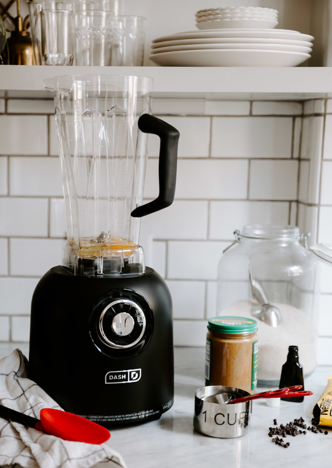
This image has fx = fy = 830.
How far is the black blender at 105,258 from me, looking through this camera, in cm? Close to 113.4 cm.
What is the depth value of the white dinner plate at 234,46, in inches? That's 48.6 in.
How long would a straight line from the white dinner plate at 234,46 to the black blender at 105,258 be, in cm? Close to 37.6 cm.
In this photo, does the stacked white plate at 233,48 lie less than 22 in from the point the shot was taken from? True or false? False
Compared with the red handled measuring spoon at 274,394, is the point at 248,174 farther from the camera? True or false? True
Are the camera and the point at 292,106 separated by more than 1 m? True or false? True
